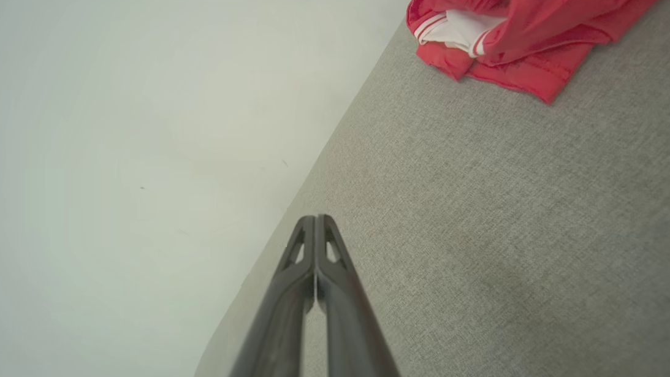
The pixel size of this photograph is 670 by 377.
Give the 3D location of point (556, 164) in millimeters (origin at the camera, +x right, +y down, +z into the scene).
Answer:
(115, -12, 159)

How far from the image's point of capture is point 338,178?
0.404 m

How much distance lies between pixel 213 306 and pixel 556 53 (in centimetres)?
85.1

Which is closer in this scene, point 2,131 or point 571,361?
point 571,361

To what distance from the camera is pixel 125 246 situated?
654 mm

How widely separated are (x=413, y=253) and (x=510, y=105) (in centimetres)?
11.6

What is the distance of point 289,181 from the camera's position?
67.0cm

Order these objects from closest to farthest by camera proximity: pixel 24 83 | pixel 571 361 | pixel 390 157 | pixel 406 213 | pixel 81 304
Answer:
pixel 571 361
pixel 406 213
pixel 390 157
pixel 24 83
pixel 81 304

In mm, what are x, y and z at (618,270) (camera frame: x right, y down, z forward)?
(118, 34, 120)

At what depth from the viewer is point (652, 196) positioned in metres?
0.122

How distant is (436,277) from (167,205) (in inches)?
24.55

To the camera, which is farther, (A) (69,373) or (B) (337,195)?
(A) (69,373)

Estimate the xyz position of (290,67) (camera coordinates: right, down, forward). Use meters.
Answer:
(-0.084, -0.225, 0.578)

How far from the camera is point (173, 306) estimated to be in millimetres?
748

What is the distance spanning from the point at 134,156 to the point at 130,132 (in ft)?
0.161

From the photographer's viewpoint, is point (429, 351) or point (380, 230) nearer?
point (429, 351)

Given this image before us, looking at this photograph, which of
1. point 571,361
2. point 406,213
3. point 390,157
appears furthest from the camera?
point 390,157

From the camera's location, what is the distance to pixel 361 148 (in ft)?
1.245

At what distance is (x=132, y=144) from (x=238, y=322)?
1.313 feet

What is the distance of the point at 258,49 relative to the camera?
55.6 cm

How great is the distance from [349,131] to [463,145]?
9.93 inches

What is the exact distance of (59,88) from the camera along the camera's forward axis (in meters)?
0.501

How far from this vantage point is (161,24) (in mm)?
512
